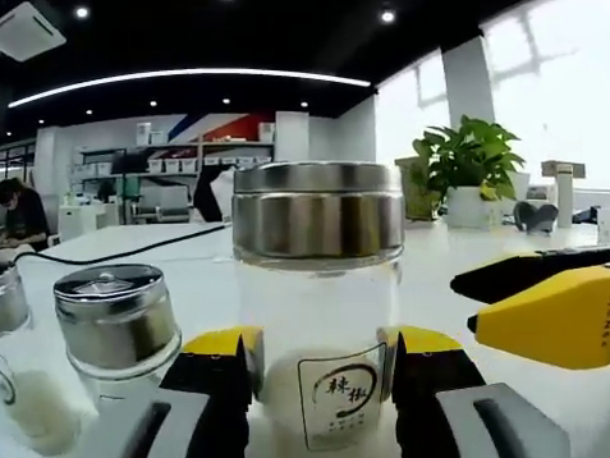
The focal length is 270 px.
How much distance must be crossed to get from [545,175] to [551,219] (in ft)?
3.415

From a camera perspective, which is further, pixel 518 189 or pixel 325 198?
pixel 518 189

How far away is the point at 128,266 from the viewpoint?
8.9 centimetres

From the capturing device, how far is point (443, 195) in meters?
0.778

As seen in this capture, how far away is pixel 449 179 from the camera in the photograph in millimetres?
750

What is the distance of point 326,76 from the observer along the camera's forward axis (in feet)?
11.372

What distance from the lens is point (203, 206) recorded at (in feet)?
3.724

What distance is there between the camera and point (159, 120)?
179.27 inches

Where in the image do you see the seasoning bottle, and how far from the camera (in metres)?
(317,316), 0.066 metres

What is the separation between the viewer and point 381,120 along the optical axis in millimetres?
3914

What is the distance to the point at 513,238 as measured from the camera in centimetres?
52.7

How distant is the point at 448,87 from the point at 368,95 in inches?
77.00

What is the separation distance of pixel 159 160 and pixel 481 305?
5.381 m

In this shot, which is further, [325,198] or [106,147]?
[106,147]

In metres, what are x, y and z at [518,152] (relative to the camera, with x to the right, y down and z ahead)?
(1.889, -0.647, 1.756)

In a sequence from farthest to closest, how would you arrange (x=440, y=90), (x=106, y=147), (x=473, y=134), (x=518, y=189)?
(x=106, y=147) → (x=440, y=90) → (x=518, y=189) → (x=473, y=134)

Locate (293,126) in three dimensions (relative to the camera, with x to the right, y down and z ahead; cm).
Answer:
(-24.8, -204.4, 508.4)

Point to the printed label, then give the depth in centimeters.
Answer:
[342, 393], 6.9 centimeters

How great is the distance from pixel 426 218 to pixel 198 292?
861 millimetres
